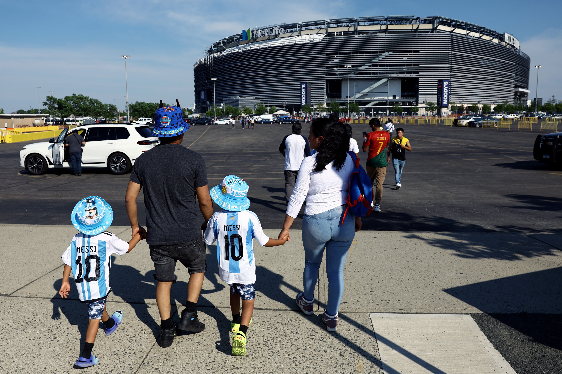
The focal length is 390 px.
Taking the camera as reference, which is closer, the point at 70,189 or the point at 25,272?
the point at 25,272

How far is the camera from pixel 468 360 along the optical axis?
115 inches

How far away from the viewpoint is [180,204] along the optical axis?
3090 millimetres

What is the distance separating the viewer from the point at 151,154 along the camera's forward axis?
303 centimetres

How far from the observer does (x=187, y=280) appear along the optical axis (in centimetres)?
452

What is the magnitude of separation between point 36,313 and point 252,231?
2.37 meters

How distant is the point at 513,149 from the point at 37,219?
23002 mm

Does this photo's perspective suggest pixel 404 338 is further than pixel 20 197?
No

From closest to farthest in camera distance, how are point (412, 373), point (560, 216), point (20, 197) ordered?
point (412, 373) → point (560, 216) → point (20, 197)

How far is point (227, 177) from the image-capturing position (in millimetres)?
3004

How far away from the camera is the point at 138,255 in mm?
5410

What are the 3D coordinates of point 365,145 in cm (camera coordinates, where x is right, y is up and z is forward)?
(168, 83, 774)

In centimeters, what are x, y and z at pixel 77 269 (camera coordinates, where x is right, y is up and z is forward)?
(-154, -63, 295)

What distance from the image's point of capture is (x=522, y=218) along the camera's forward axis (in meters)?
7.23

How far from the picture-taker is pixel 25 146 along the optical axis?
1434cm

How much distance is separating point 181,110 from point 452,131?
140ft

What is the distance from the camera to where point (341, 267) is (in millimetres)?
3293

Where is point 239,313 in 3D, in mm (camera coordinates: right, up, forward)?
(-355, -1074, 3314)

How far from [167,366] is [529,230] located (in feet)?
20.0

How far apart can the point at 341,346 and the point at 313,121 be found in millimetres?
1856

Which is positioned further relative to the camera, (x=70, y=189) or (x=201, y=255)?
(x=70, y=189)

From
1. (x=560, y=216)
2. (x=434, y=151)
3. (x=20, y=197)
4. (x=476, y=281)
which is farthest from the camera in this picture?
(x=434, y=151)

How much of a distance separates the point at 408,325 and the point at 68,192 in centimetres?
958
